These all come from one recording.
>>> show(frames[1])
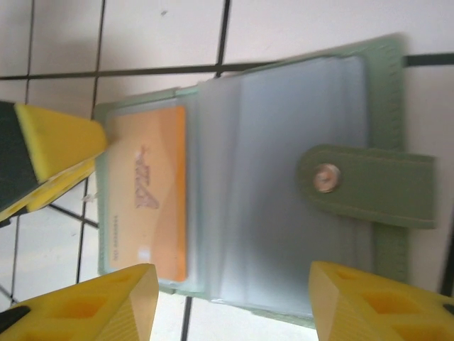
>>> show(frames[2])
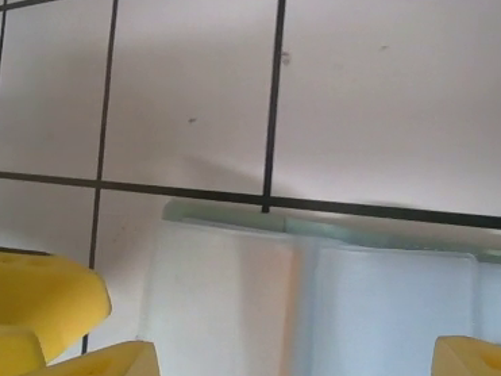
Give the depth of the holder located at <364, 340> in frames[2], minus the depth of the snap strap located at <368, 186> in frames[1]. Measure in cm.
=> 9.8cm.
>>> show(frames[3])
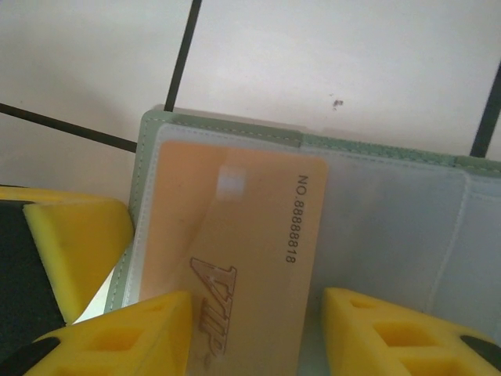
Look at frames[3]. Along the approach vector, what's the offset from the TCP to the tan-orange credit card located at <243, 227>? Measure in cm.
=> ~0.9cm.
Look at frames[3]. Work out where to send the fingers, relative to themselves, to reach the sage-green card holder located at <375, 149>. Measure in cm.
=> 3.5cm right, 4.3cm up, 1.9cm forward.
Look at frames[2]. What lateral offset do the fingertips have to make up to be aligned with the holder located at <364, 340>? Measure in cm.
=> 2.6cm right.
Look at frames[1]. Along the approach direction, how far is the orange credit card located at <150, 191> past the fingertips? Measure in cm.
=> ~5.8cm.
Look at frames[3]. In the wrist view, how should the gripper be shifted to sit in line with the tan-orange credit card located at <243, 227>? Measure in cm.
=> 0.4cm left, 2.2cm up.
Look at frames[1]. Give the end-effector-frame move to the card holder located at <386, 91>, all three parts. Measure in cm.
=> 5.3cm right, 5.5cm up, 3.0cm forward.
